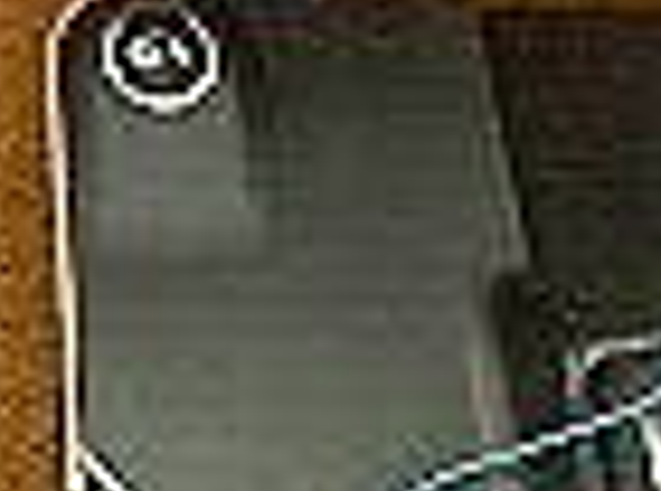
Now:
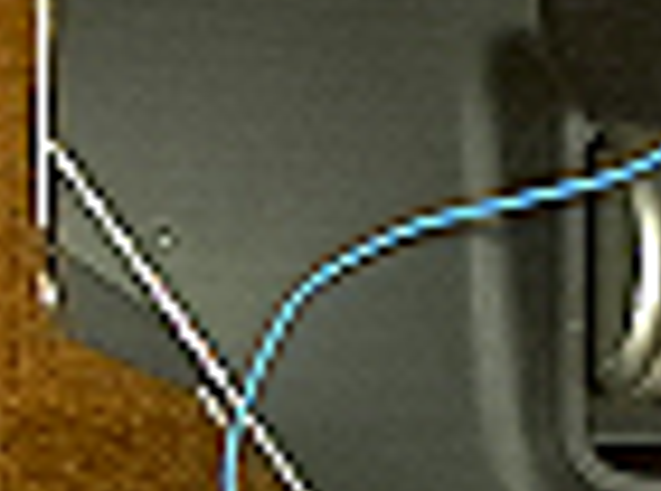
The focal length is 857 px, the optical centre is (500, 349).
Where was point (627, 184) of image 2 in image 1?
[636, 420]
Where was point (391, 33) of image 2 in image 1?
[391, 298]
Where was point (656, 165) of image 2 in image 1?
[660, 401]
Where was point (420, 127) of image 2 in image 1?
[428, 381]
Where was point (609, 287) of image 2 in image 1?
out of view
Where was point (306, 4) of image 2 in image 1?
[310, 285]
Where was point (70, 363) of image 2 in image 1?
out of view
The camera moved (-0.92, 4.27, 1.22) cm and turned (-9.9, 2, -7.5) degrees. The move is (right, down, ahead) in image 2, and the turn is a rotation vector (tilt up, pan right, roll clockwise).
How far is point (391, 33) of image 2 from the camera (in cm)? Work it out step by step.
Match in image 1: (391, 298)
Lens distortion: small
Without the rotation = (391, 298) rotated by (9.9, -2, 7.5) degrees = (375, 130)
Disparity in y = 130 − 33 = 97 px
Pixels from centre = 130 − 349 = -219 px
Depth = (focal length × move down − pixels from centre × move ahead) / disparity = (857 × 4.27 − (-219) × 1.22) / 97 = (3659.39 − (-267.18)) / 97 = 3926.57 / 97 = 40.5 cm
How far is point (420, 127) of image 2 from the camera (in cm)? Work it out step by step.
Match in image 1: (428, 381)
Lens distortion: small
Without the rotation = (428, 381) rotated by (9.9, -2, 7.5) degrees = (403, 221)
Disparity in y = 221 − 127 = 94 px
Pixels from centre = 221 − 349 = -128 px
Depth = (focal length × move down − pixels from centre × move ahead) / disparity = (857 × 4.27 − (-128) × 1.22) / 94 = (3659.39 − (-156.16)) / 94 = 3815.55 / 94 = 40.6 cm
